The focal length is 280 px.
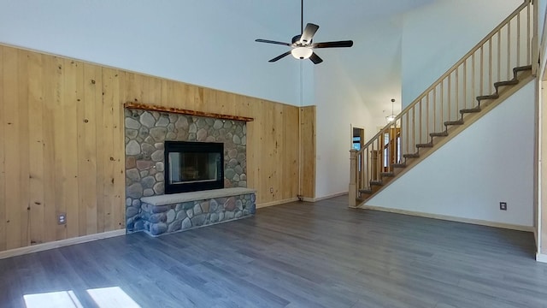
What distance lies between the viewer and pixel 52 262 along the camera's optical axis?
9.55 feet

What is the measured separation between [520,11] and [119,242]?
6950 millimetres

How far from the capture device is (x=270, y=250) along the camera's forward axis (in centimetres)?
324

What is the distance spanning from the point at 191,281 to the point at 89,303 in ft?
2.51

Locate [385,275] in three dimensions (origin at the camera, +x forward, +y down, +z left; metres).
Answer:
(2.52, 1.12, -1.03)

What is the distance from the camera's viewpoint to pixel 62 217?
3.43 metres

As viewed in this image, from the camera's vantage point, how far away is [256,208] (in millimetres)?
5770

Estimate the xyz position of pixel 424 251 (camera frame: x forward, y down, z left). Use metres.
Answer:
(3.14, 1.12, -1.72)

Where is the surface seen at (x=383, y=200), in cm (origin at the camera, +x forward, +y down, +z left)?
(539, 91, -215)

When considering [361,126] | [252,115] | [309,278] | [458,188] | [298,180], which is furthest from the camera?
[361,126]

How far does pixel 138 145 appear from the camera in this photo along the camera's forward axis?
13.4 ft

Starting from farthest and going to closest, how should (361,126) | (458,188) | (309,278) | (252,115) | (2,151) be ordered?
(361,126), (252,115), (458,188), (2,151), (309,278)

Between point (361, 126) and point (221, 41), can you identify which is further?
point (361, 126)

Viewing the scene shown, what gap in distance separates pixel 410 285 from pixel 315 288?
815 millimetres

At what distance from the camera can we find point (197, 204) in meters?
4.26

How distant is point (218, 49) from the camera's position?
5055 mm

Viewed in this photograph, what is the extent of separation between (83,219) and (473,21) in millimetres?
7400

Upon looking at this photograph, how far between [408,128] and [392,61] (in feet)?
7.62

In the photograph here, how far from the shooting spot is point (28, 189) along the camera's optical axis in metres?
3.20

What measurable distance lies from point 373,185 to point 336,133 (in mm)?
2275

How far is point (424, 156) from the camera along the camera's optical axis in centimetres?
485

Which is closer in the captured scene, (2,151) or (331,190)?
(2,151)

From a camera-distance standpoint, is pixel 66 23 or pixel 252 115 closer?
pixel 66 23
